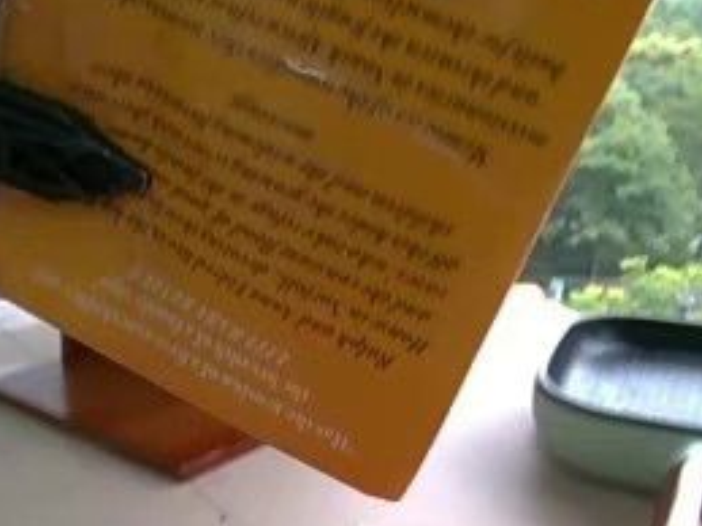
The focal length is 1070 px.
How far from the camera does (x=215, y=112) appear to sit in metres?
0.285

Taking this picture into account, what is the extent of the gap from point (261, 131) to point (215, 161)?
0.015m

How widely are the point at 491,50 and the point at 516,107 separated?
0.014 meters

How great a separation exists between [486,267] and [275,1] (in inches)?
3.29

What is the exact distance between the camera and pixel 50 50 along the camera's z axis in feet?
0.970

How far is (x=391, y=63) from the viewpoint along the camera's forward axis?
0.268 meters

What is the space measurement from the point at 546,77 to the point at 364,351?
0.081 m

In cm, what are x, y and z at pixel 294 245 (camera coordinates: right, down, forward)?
(-1.5, -0.4, 28.5)

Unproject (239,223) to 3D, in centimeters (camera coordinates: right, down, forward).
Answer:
(-3.0, -1.0, 28.9)

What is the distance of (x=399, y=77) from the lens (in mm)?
268

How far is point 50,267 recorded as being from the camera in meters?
0.314

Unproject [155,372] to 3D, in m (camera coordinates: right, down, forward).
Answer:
(-0.057, 0.032, 0.312)

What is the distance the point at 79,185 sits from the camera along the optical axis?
295mm

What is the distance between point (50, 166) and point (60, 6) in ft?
0.139

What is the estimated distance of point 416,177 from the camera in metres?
0.271

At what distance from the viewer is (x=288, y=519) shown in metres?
0.409

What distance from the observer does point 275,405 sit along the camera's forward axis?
0.985 ft
